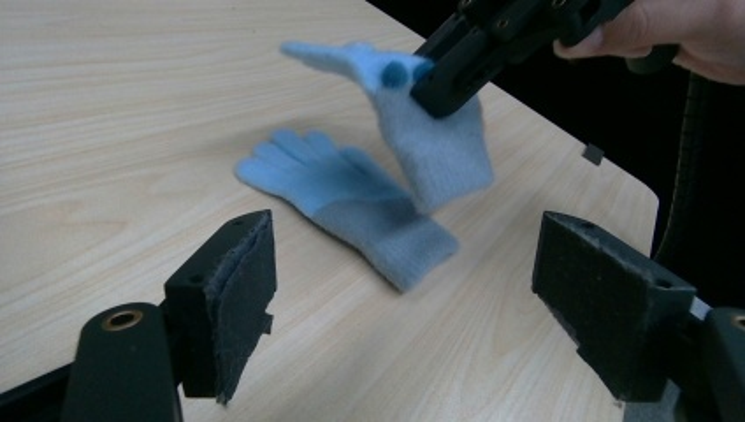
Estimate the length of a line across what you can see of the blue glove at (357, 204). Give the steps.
Actual size ~ 13.2 cm
Opposite edges: (266, 141), (439, 261)
Apparent size = sqrt((439 - 266)**2 + (261 - 141)**2) = 211 px
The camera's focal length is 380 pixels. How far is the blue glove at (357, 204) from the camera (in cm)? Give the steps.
Distance from the camera = focal length * actual size / apparent size = 380 * 13.2 / 211 = 23.8 cm
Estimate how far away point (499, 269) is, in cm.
24.3
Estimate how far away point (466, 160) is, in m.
0.187
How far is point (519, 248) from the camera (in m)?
0.265
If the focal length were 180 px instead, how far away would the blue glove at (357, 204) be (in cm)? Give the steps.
Distance from the camera = focal length * actual size / apparent size = 180 * 13.2 / 211 = 11.3 cm
